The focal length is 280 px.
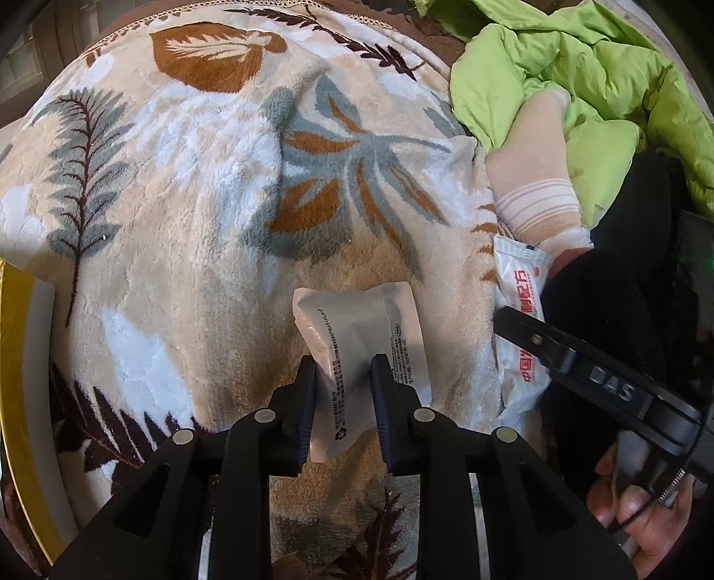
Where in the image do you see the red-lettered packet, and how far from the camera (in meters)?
(520, 284), 0.158 meters

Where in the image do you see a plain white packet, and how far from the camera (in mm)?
(358, 326), 121 mm

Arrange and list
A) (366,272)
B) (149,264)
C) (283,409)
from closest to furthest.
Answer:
(283,409) → (149,264) → (366,272)

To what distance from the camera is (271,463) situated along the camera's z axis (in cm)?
6.3

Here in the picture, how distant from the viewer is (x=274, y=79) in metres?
0.138

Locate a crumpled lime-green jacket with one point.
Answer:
[602,75]

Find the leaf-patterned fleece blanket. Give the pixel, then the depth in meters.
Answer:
[188,232], 0.110 meters

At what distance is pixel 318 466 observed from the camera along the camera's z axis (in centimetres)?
11.0

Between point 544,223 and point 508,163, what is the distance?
61mm

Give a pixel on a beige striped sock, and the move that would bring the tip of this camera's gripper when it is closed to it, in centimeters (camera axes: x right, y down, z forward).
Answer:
[534, 187], offset (16.7, -12.6, 5.4)

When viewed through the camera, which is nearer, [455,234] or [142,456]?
[142,456]

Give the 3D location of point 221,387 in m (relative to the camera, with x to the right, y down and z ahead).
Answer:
(-0.053, 0.041, 0.104)

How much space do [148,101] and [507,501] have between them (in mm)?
257

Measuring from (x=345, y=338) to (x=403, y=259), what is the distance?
64 millimetres

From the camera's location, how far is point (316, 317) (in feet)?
0.369

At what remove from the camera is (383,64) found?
203mm

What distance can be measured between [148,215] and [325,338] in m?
0.106

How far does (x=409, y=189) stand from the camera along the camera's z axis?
6.69 inches

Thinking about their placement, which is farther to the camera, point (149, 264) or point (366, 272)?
point (366, 272)

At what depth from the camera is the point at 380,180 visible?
0.162m

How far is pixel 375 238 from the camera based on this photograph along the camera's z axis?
0.151 m

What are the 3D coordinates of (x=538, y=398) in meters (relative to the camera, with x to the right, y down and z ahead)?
(0.147, 0.080, 0.157)
